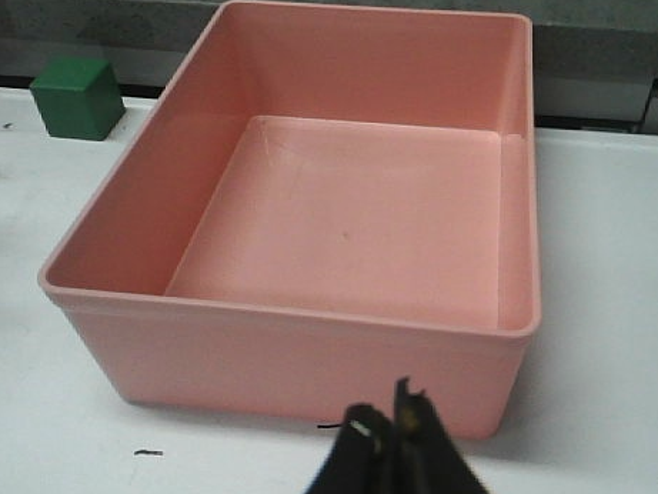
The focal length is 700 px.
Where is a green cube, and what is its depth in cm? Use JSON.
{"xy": [76, 90], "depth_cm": 56.0}
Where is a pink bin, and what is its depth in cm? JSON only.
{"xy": [307, 236], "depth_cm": 50.2}
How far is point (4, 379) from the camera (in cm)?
42.0
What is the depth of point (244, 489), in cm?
36.9
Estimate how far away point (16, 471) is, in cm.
37.7
